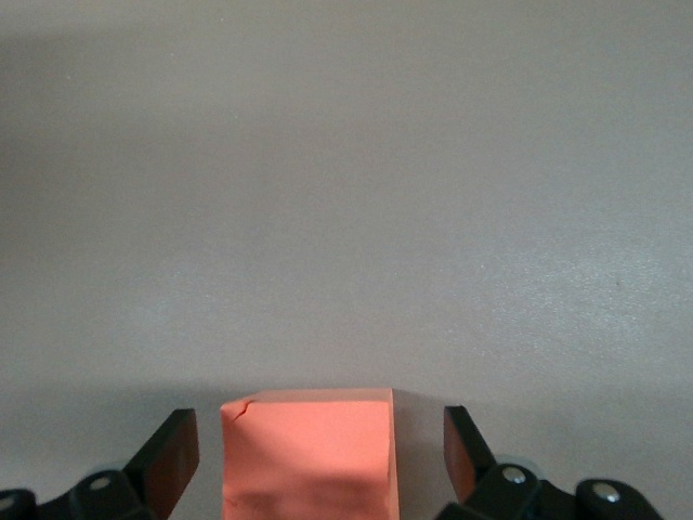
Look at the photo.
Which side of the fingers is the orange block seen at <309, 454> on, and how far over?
3 mm left
